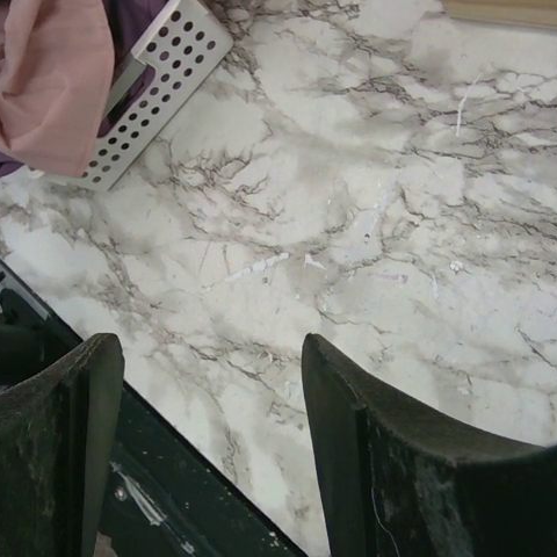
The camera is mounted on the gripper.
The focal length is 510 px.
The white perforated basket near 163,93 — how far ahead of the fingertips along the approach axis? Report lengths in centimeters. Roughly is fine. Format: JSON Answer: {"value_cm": 32}
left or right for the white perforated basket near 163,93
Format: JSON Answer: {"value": "left"}
